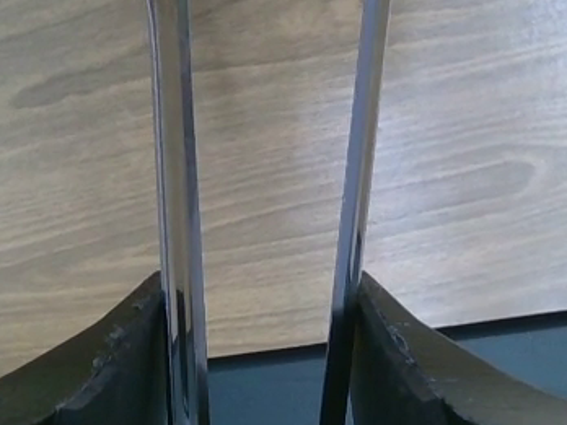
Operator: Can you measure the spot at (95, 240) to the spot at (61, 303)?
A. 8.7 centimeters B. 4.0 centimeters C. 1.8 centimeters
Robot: B
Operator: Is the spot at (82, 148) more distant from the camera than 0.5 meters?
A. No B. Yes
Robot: A
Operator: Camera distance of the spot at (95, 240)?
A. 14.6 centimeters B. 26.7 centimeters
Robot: B
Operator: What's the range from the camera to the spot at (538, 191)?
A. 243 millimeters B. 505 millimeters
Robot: A
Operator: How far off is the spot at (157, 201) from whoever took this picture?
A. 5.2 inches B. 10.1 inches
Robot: B
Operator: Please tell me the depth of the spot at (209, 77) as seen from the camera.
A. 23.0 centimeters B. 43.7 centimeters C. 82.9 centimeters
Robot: A
